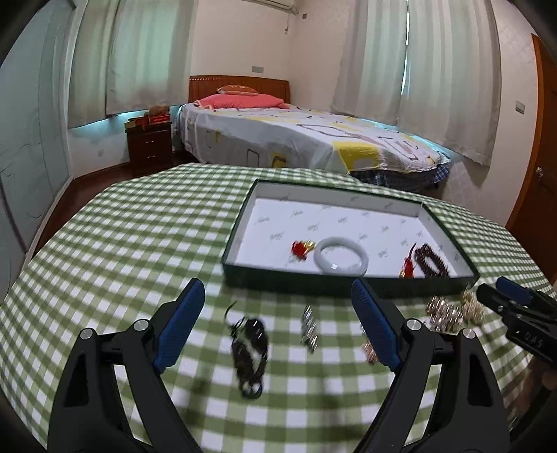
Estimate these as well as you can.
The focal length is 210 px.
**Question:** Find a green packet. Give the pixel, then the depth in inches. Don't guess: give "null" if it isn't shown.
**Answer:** null

**Question:** Taking depth into account, what's the distance between point x=256, y=323 and point x=199, y=249? (Unit: inches)
**Answer:** About 5.1 inches.

**Question:** How far do you reckon the small red charm seen at x=301, y=247 is from point x=350, y=212? (Unit: inches)
Don't guess: give "null" if it isn't shown.
**Answer:** Around 5.9 inches, point to point.

